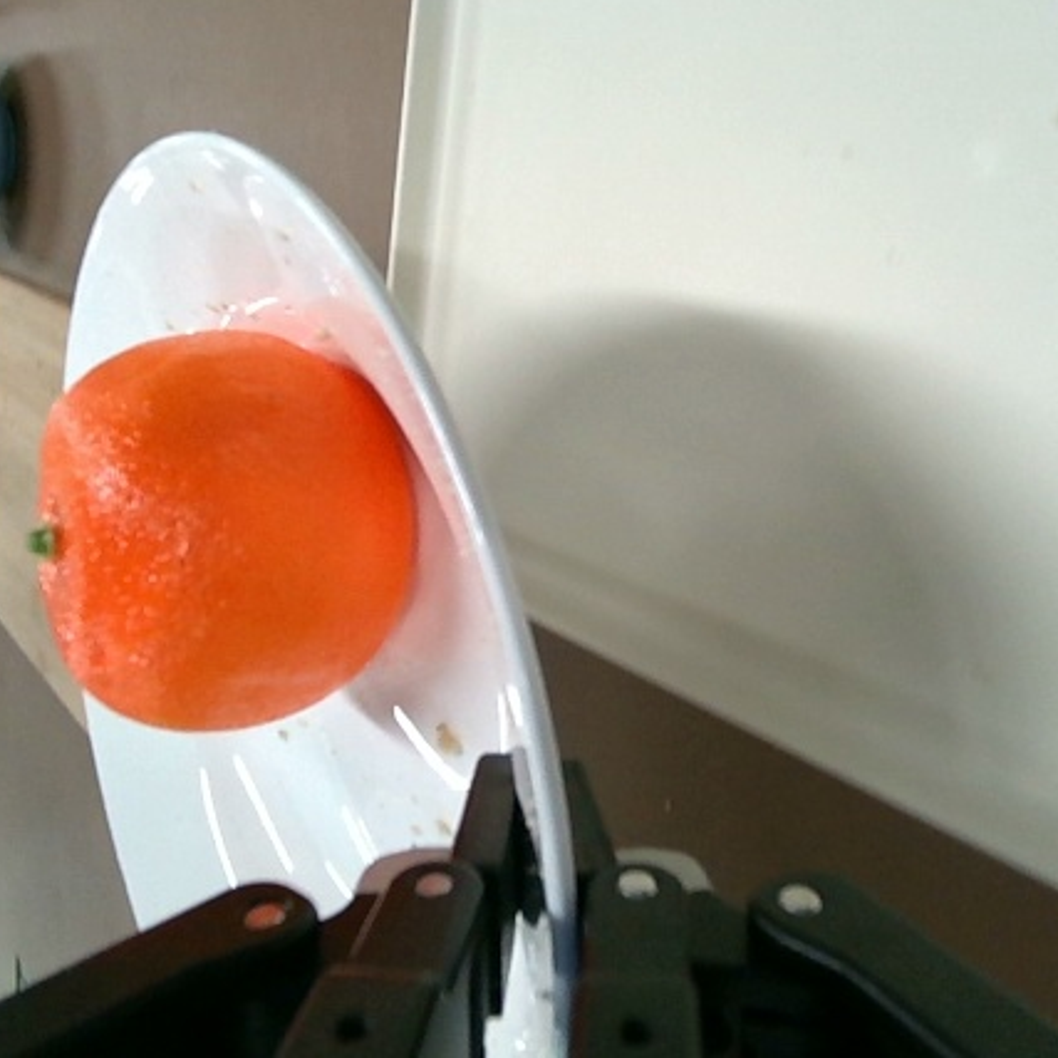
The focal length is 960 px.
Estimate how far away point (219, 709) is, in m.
0.171
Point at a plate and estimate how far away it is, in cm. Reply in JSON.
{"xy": [209, 239], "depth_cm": 19.0}
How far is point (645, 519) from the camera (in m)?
0.261
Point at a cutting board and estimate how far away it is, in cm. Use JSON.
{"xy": [26, 320], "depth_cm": 58.8}
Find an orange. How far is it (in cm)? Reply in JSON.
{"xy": [224, 538], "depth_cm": 16.1}
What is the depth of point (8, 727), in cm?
72.0
